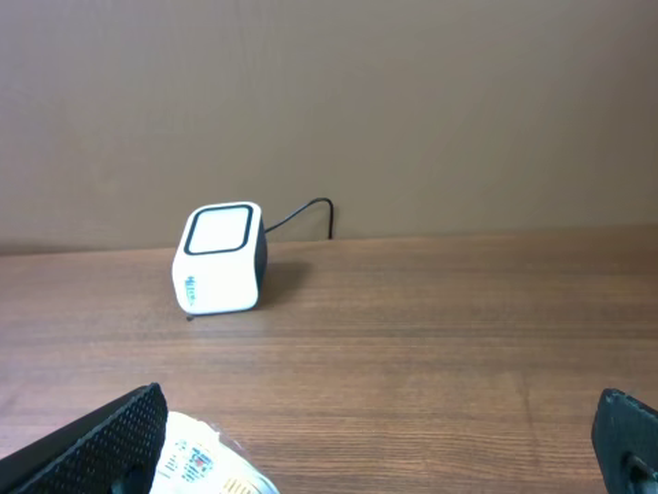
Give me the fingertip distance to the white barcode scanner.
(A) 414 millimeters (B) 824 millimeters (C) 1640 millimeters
A
